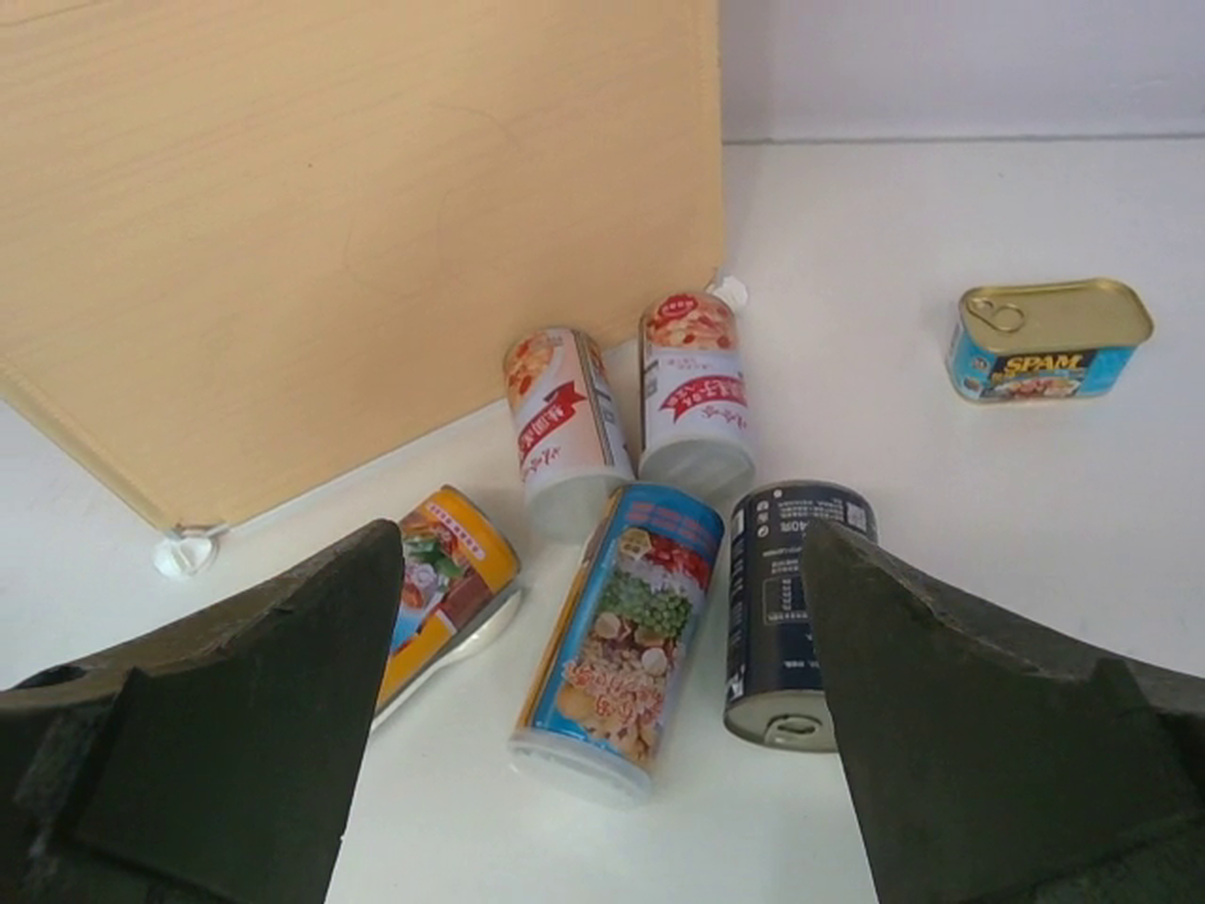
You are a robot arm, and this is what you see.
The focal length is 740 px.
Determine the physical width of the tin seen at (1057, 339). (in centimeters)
7.0 cm
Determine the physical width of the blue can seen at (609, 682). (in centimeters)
6.0 cm
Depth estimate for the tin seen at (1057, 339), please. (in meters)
0.421 m
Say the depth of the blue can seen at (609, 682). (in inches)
12.5 in
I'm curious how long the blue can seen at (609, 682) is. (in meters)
0.147 m
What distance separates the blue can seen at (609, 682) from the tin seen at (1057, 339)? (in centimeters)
32.4 cm
